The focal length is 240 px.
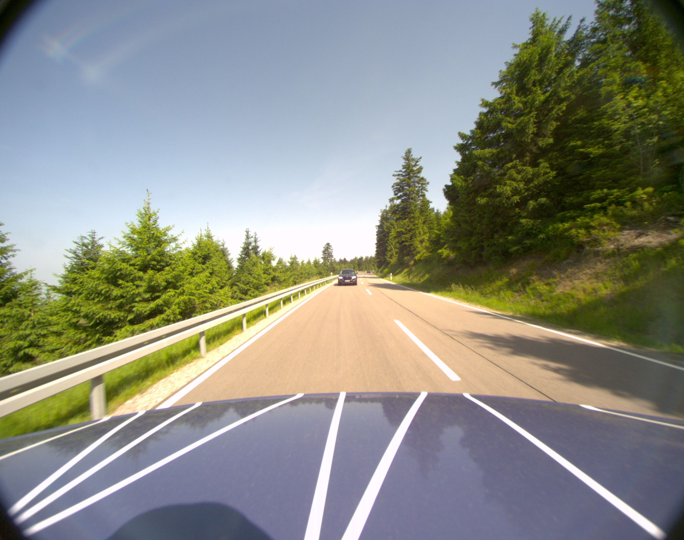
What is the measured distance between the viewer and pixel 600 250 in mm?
9054

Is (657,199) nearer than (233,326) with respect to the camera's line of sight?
No

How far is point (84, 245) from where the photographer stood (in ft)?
47.3

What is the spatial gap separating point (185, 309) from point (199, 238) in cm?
1404

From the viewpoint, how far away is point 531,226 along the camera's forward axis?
12278 millimetres

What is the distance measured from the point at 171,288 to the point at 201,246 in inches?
582

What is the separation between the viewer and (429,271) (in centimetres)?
2673

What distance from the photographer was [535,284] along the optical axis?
1080cm

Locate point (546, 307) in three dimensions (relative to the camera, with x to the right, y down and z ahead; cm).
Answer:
(771, 131, 914)

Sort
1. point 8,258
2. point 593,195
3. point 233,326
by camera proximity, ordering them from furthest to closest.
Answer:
point 8,258 → point 593,195 → point 233,326

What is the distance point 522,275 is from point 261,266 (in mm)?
26375

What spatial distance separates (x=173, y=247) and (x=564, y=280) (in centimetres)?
1696

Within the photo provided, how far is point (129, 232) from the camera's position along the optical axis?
34.6ft

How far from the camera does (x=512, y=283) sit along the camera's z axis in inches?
484

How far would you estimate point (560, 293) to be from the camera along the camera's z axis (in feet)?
30.3

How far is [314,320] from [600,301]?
30.3 ft

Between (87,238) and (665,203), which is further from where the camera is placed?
(87,238)

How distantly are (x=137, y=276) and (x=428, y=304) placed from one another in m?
12.5

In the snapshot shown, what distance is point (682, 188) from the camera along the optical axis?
9.32 metres

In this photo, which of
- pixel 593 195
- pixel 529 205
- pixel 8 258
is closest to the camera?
pixel 593 195

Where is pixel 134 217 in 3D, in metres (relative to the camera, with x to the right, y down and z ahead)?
(-9.49, -2.49, 10.94)

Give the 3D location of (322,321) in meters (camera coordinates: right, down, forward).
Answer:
(-0.68, 1.60, 7.83)

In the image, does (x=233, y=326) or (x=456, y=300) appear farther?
(x=456, y=300)
